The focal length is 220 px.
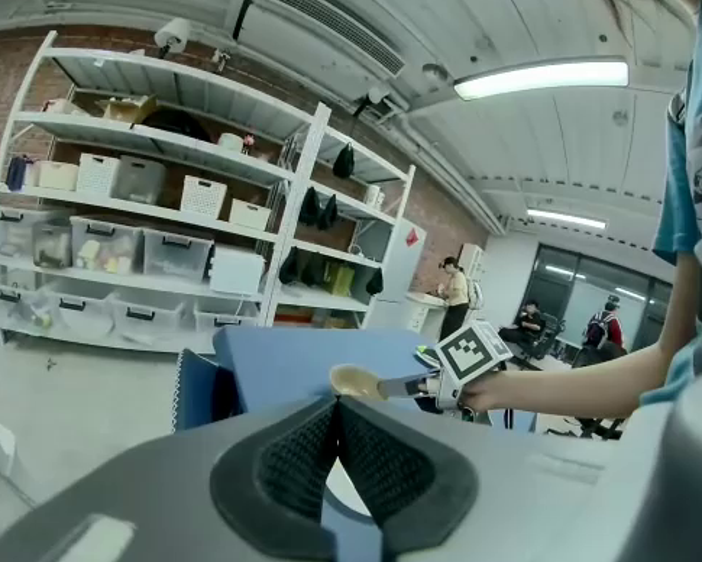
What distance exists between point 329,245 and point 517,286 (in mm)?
4300

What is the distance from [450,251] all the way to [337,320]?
2.68 meters

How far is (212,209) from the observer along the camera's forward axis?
112.2 cm

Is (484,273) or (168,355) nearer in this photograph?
(168,355)

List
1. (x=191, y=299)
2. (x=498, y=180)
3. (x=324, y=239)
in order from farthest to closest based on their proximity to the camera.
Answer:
(x=498, y=180), (x=324, y=239), (x=191, y=299)

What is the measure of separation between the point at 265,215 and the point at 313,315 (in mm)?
1285

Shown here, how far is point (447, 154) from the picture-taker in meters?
2.84

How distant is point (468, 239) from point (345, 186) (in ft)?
9.99

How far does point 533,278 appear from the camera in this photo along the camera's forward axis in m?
4.05

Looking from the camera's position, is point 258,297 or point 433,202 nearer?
point 258,297

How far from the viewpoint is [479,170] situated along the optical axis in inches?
116.01

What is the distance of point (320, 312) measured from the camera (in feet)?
7.71

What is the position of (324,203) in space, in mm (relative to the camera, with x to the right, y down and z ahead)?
(-206, -632, 1719)

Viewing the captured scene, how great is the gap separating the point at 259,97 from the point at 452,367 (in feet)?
5.23

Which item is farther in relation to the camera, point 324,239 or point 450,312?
point 450,312

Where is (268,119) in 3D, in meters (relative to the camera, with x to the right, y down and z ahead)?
(-0.583, -1.198, 1.342)

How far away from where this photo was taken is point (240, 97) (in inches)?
41.87

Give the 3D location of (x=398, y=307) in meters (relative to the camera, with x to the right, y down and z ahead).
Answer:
(0.535, 0.296, 2.404)

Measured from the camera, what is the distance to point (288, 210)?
135.8cm

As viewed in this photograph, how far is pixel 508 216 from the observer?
4218mm

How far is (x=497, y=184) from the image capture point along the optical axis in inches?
117.57

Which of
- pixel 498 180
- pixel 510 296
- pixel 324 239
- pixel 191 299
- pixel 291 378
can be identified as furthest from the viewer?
pixel 510 296

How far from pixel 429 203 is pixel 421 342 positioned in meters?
2.84
